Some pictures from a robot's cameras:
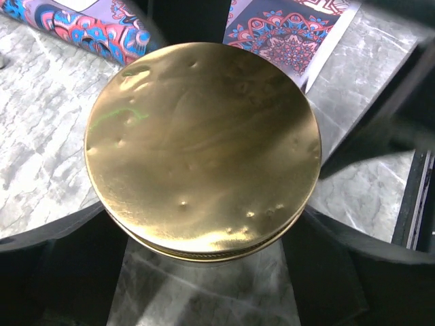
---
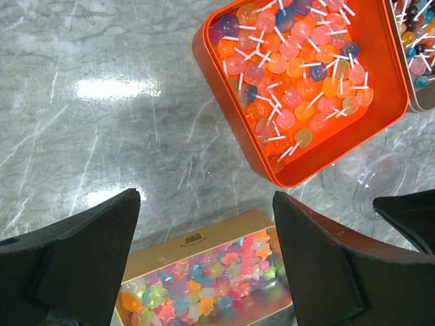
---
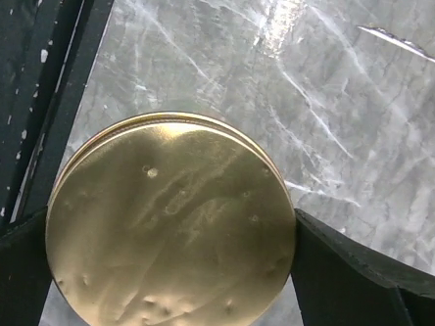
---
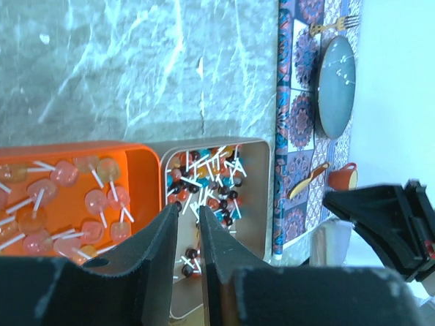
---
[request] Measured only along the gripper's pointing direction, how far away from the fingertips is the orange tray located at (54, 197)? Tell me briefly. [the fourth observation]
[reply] 62 millimetres more.
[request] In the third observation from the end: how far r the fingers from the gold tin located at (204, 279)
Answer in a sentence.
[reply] I estimate 213 millimetres.
